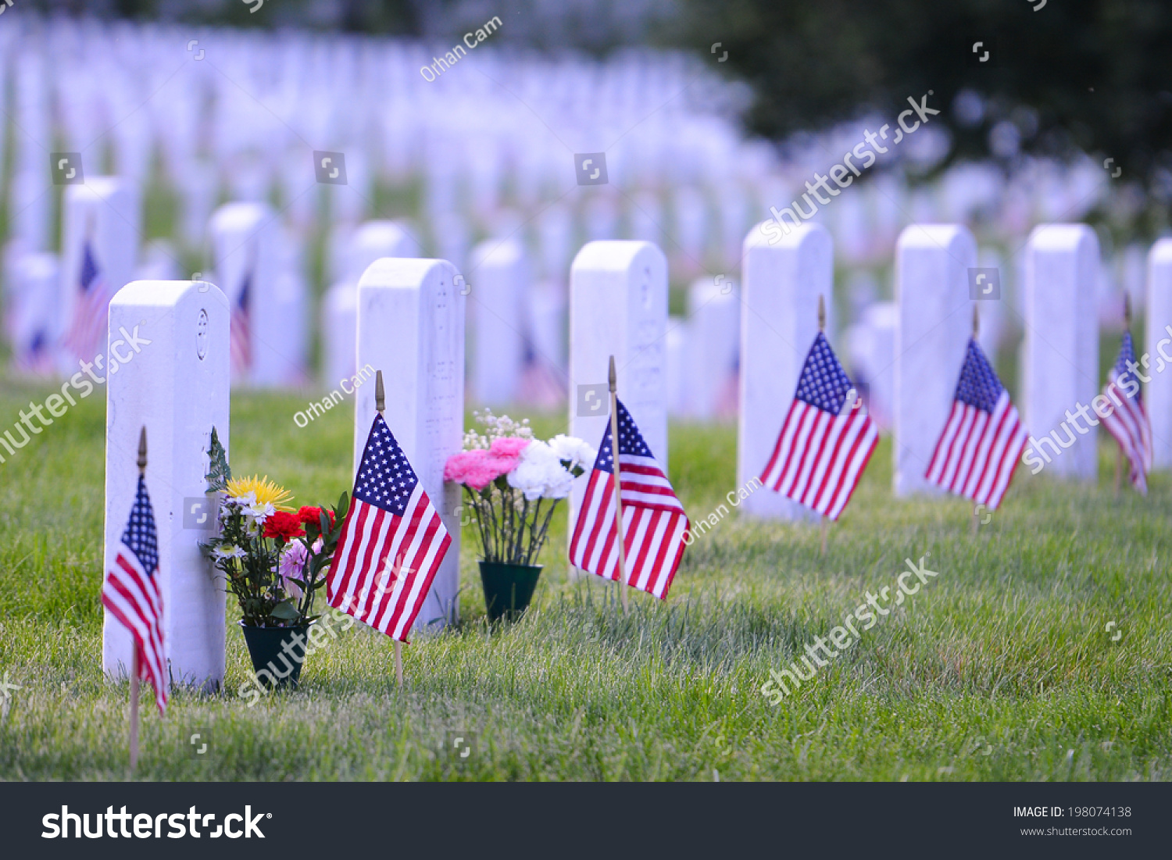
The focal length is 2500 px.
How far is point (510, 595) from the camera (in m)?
11.84
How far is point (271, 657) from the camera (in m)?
9.66
